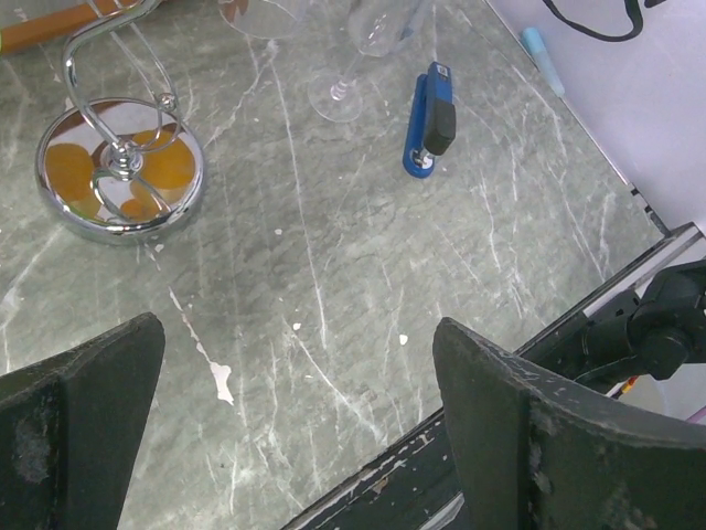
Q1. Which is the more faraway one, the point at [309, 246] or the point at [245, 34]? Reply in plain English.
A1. Looks like the point at [245, 34].

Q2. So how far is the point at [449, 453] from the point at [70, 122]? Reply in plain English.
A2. roughly 452 millimetres

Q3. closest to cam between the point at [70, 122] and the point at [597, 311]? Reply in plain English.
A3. The nearer one is the point at [70, 122].

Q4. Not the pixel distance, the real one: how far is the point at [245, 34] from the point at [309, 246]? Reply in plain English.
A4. They're about 267 millimetres apart.

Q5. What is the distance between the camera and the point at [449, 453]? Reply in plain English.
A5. About 439 millimetres.

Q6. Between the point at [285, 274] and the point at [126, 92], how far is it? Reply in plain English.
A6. Close to 241 millimetres.

